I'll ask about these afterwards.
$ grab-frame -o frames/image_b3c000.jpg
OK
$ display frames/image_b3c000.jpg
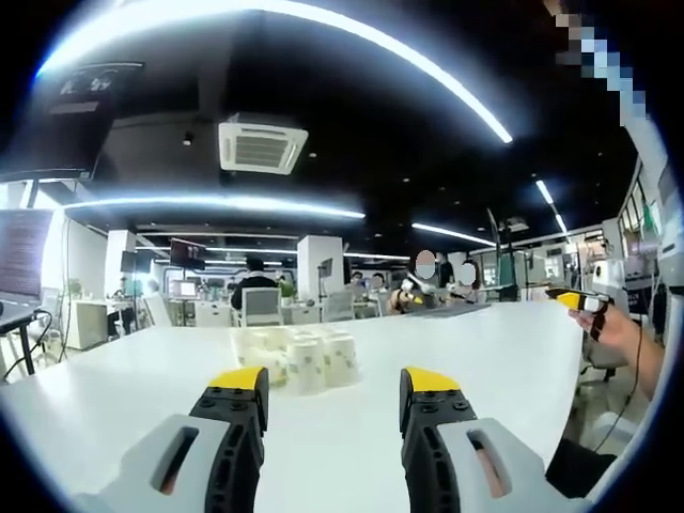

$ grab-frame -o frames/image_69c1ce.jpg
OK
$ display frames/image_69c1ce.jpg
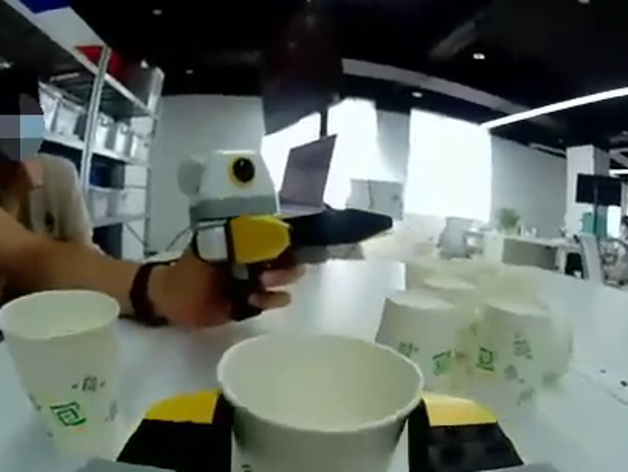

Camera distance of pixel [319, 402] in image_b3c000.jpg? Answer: approximately 30.4 cm
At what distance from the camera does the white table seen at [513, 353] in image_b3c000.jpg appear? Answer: approximately 39.0 cm
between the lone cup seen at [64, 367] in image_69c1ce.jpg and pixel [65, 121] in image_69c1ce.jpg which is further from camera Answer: pixel [65, 121] in image_69c1ce.jpg
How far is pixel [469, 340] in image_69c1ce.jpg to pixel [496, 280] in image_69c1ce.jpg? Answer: approximately 13.1 cm
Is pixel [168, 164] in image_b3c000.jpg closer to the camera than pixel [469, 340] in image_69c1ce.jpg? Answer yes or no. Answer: no
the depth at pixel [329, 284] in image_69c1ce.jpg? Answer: approximately 60.9 cm
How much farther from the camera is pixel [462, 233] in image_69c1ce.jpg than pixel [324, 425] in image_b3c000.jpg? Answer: 313.7 cm
